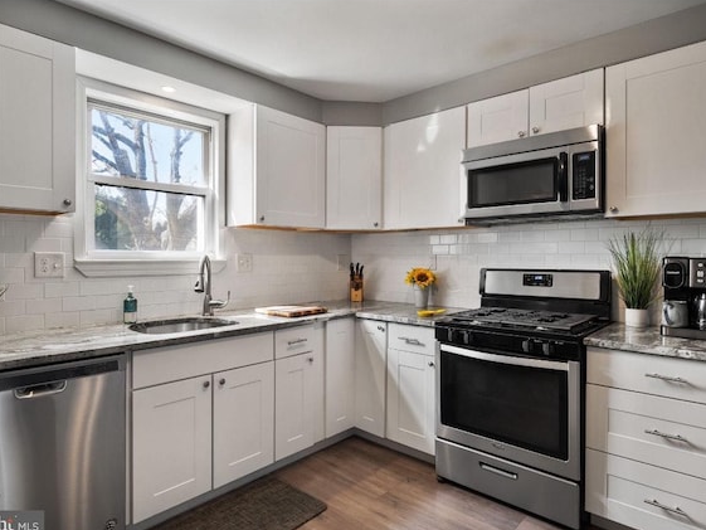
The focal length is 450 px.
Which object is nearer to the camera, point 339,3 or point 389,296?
point 339,3

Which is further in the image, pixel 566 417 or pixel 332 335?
pixel 332 335

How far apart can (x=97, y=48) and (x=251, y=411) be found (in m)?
1.97

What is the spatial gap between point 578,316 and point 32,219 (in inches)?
113

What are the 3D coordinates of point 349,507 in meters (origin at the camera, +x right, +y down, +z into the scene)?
(-0.02, 1.22, 2.27)

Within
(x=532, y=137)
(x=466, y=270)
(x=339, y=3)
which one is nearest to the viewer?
(x=339, y=3)

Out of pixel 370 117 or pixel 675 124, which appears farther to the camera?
pixel 370 117

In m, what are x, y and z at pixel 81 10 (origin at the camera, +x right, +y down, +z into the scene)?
(-1.27, -1.19, 2.12)

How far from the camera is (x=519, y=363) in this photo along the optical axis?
7.26 ft

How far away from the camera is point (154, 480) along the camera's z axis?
6.76 feet

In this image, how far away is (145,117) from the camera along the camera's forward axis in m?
2.76

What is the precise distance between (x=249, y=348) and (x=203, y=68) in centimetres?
162

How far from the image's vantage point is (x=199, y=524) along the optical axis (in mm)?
2122

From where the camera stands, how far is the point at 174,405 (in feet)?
6.98

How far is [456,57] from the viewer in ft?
8.64

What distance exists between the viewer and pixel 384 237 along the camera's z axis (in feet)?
12.0

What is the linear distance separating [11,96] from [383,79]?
2010 millimetres

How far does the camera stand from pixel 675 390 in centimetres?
186

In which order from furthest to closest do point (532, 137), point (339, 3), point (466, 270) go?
point (466, 270)
point (532, 137)
point (339, 3)

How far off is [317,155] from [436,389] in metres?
1.80

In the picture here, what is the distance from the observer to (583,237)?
105 inches

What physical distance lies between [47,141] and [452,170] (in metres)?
2.19

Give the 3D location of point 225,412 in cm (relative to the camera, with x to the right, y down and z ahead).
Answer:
(-65, 76, 234)
